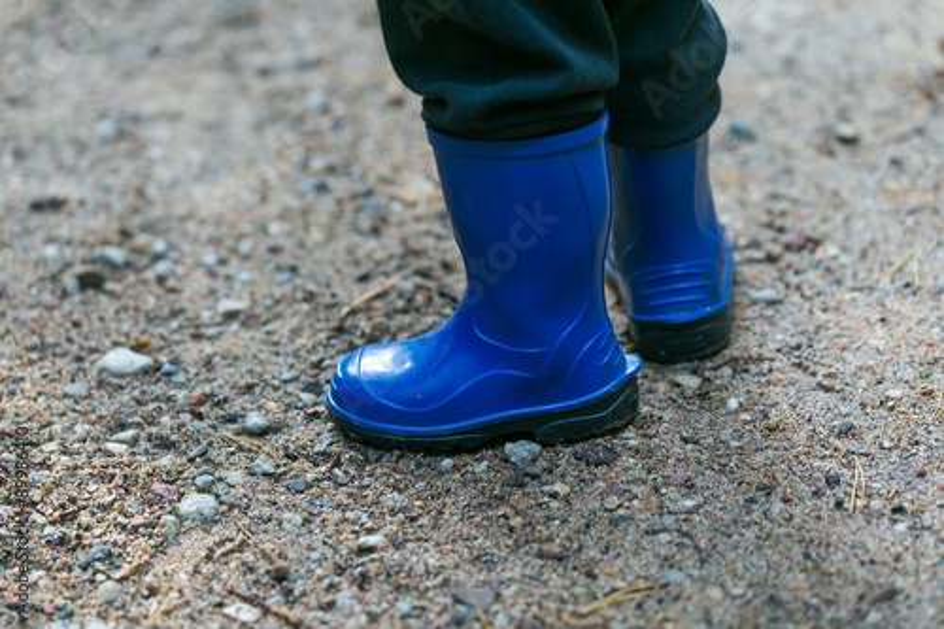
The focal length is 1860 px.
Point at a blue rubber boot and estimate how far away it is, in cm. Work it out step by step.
Position in the image: (505, 310)
Edges: (440, 450), (603, 118)
Span in the image = sqrt((603 - 440)^2 + (450 - 118)^2) = 370 px
Actual span: about 20.9 cm
Depth = focal length * actual span / span in the image = 1860 * 20.9 / 370 = 105.1 cm
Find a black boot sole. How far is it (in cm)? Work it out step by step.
Position in the image: (522, 425)
Edges: (352, 437), (635, 410)
Span in the image = sqrt((635 - 352)^2 + (437 - 410)^2) = 284 px
Actual span: about 16.4 cm
Depth = focal length * actual span / span in the image = 1860 * 16.4 / 284 = 107.4 cm
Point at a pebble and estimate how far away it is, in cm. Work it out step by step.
Position in the image: (123, 363)
Edges: (95, 363), (153, 361)
Span in the image = sqrt((153 - 95)^2 + (363 - 361)^2) = 58 px
Actual span: about 3.8 cm
Depth = focal length * actual span / span in the image = 1860 * 3.8 / 58 = 121.9 cm
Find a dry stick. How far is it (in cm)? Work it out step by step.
Position in the image: (618, 597)
Edges: (578, 612), (654, 586)
Span in the image = sqrt((654 - 578)^2 + (612 - 586)^2) = 80 px
Actual span: about 4.1 cm
Depth = focal length * actual span / span in the image = 1860 * 4.1 / 80 = 95.3 cm
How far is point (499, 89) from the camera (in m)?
0.962
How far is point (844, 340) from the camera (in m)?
1.163
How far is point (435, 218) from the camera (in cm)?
137.8
